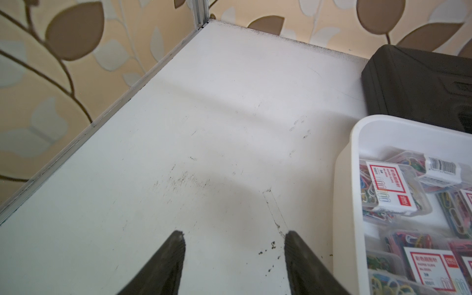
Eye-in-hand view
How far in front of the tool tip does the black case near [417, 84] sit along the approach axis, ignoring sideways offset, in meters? Around 0.197 meters
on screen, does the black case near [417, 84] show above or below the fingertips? Above
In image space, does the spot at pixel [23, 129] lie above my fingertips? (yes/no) Yes
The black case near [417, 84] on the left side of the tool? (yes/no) No
